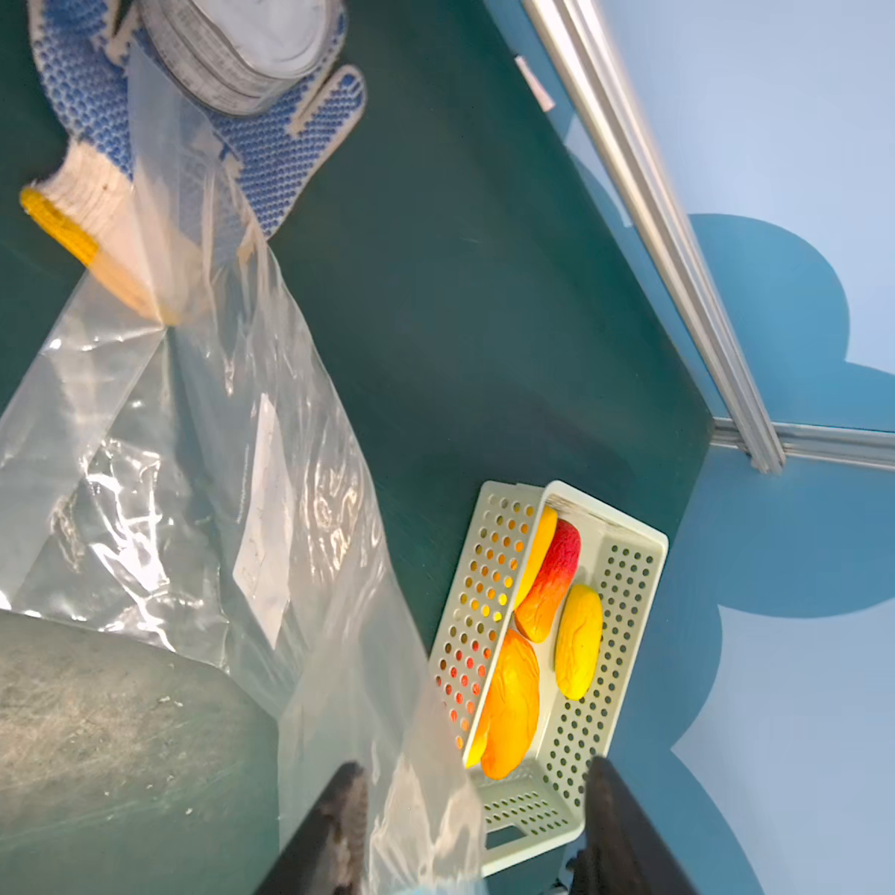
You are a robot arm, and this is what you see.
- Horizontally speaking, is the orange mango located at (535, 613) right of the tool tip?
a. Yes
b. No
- a
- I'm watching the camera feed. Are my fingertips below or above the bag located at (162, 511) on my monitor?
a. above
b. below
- b
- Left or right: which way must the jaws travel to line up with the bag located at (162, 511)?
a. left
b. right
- a
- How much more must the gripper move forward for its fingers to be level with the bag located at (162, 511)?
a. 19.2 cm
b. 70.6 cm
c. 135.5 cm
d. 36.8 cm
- a
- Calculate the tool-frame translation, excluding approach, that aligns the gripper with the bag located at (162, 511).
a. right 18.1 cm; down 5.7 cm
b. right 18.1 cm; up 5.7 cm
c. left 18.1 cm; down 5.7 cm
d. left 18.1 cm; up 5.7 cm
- c
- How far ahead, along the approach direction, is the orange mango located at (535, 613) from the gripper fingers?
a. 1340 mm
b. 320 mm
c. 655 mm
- b
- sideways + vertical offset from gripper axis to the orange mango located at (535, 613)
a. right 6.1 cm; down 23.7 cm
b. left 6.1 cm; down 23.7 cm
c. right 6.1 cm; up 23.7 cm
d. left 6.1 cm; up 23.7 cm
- a
